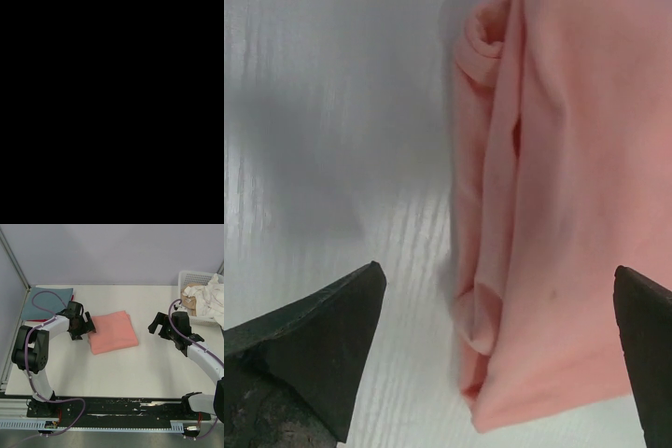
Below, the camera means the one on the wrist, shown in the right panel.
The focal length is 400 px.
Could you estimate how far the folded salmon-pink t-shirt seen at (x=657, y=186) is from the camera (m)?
0.18m
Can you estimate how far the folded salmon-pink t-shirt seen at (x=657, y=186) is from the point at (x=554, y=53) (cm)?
9cm
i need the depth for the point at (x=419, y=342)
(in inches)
8in
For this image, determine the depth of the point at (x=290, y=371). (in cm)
9cm
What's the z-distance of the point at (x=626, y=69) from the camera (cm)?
16cm
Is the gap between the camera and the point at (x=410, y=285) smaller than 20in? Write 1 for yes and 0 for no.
1
